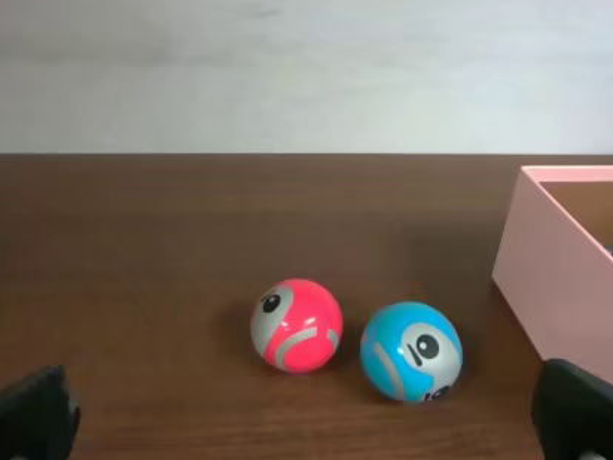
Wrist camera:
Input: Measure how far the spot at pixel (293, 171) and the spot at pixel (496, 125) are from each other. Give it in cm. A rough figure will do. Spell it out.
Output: twenty-seven centimetres
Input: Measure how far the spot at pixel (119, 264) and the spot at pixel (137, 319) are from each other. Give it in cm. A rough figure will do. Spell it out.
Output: eight centimetres
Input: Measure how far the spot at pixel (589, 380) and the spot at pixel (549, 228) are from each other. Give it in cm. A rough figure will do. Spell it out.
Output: twenty-six centimetres
